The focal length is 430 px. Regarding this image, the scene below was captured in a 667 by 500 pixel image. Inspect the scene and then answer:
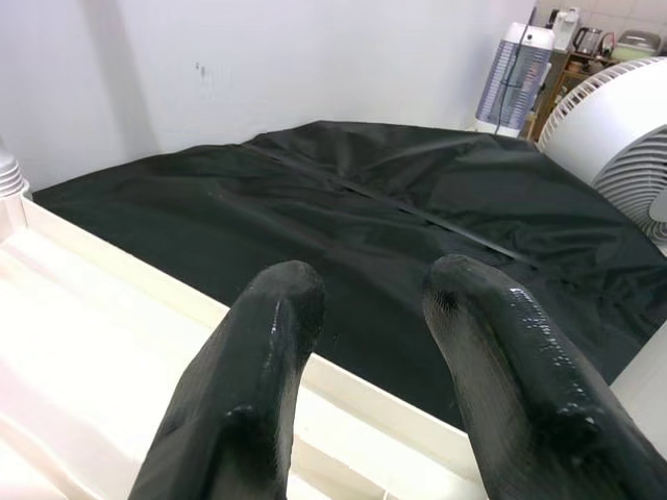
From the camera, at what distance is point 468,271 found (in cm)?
8.6

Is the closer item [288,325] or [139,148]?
[288,325]

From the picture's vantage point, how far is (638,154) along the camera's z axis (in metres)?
0.599

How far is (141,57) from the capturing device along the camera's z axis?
0.470 metres

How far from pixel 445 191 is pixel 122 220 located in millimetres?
428

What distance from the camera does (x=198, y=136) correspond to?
0.581 metres

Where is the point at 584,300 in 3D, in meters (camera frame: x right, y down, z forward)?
(0.261, 0.055, 0.448)

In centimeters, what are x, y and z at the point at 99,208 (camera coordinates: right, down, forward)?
(-25.6, -4.3, 45.4)

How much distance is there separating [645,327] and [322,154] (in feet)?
1.607

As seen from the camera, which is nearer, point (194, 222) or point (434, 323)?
point (434, 323)

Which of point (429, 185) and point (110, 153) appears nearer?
point (110, 153)

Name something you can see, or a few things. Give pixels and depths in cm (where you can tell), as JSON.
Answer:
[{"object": "white fan", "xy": [615, 136], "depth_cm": 60.1}, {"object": "tall appliance", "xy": [511, 78]}]

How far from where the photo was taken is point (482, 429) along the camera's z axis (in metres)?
0.069

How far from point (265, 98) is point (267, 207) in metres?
0.242

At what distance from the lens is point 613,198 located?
65.3 centimetres

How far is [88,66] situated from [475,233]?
1.545 feet

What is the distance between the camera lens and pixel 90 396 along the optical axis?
9.38 inches

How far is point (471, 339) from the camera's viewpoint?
0.073 m
